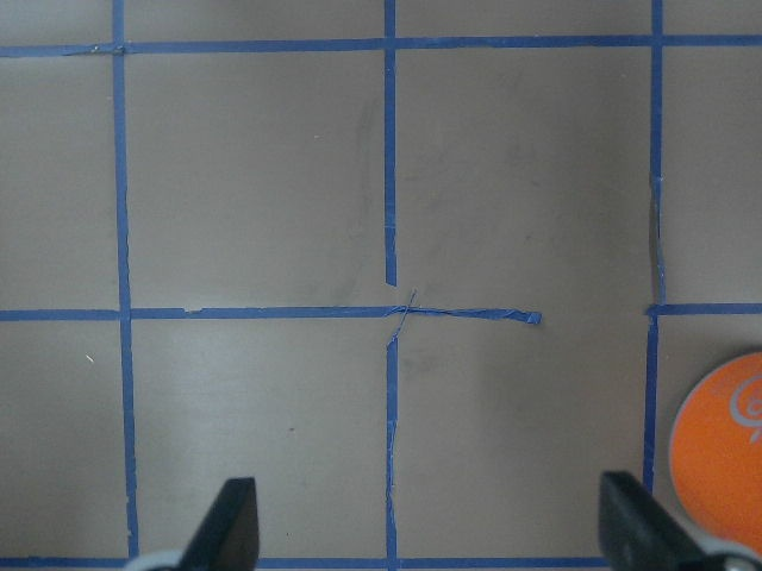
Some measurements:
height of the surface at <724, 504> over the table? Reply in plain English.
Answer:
Its height is 9.4 centimetres.
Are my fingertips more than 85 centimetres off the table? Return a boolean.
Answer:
false
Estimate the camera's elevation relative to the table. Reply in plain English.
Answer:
The camera is at 50.3 centimetres.
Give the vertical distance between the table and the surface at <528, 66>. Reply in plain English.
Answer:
It's 0.0 centimetres up.
